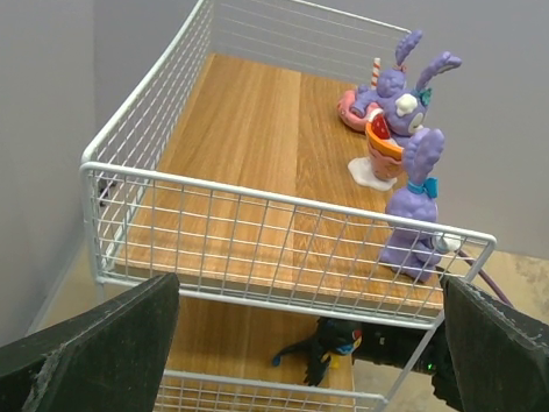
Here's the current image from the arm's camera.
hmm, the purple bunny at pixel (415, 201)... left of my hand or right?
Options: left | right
right
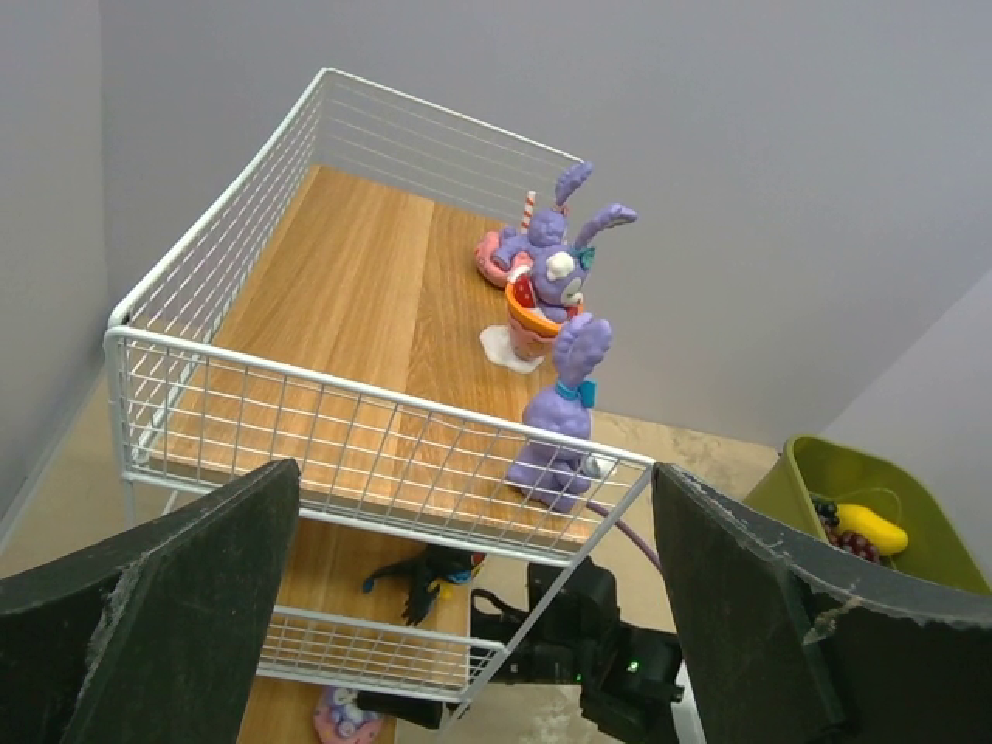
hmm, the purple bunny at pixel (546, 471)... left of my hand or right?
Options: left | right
right
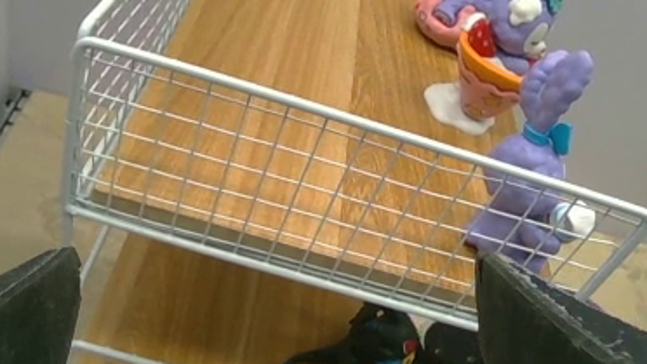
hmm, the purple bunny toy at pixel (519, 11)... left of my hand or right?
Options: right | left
right
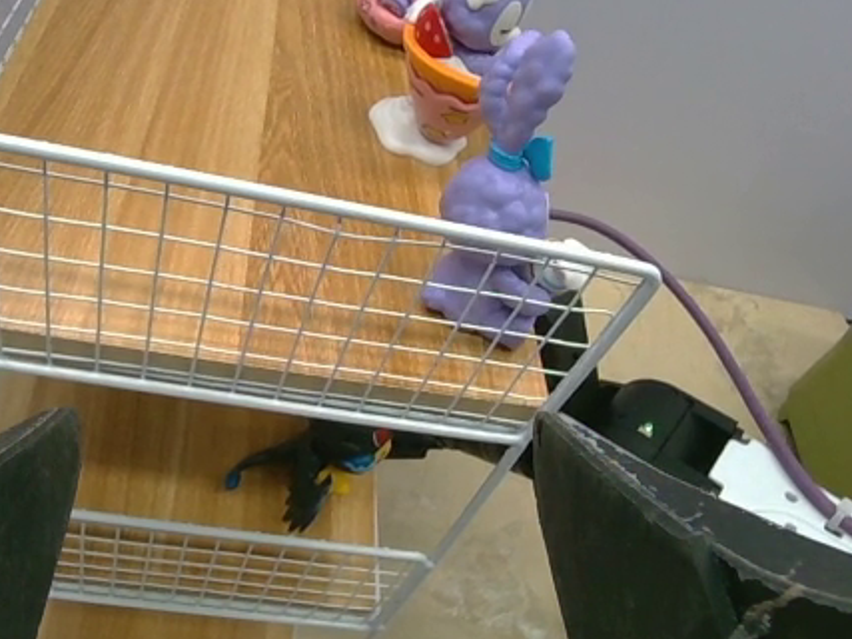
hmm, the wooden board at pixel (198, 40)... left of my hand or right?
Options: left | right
left
